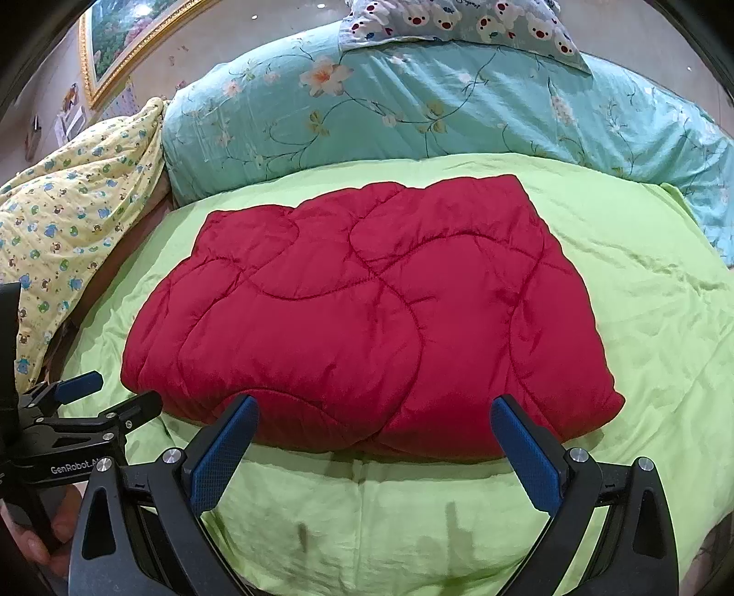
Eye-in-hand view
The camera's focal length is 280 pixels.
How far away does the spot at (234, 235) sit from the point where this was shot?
30.5 centimeters.
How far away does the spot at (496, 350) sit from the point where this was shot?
16.4 centimeters.
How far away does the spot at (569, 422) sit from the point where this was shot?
13.3 centimeters.
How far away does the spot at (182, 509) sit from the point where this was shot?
4.2 centimeters.
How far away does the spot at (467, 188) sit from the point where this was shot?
26.2 centimeters.
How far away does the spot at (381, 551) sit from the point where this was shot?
15.0 centimeters.
